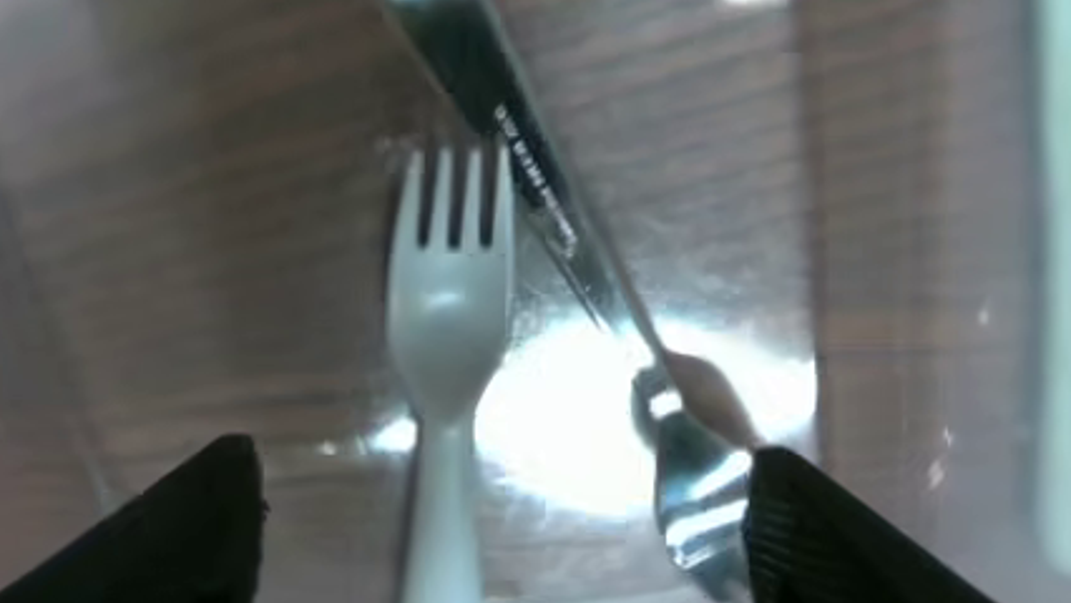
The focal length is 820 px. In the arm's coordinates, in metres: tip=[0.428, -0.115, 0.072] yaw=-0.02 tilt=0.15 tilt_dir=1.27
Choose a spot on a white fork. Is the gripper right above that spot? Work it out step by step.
White fork: pixel (451, 272)
Spot straight below the gripper: (488, 239)
Error right in the picture ≈ -0.008 m
Error up in the picture ≈ -0.007 m
Picture right, in the arm's axes = (cos(yaw), sin(yaw)) = (cos(-0.02), sin(-0.02)) = (1.000, -0.020)
Picture up, in the arm's axes = (-sin(yaw), cos(yaw)) = (0.020, 1.000)
Move = error right · picture right + error up · picture up = -0.008 · (1.000, -0.020) + (-0.007) · (0.020, 1.000) = (-0.008, -0.007) m
Goal = tip + move = (0.428, -0.115) + (-0.008, -0.007) = (0.420, -0.122) m
Distance to move = √((-0.008)² + (-0.007)²) = 0.011 m
Lined up (within 0.02 m)? 0.011 < 0.02, so yes
